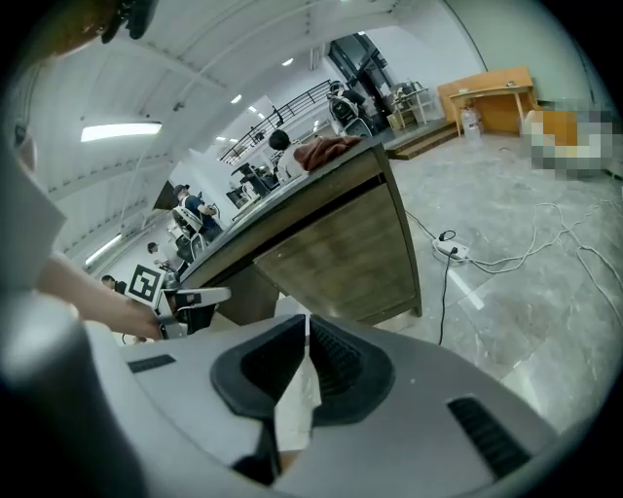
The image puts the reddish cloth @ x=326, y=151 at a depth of 27.8 cm.
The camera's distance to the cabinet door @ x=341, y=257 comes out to 36.9 cm.
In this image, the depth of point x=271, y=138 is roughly 142.2 cm.
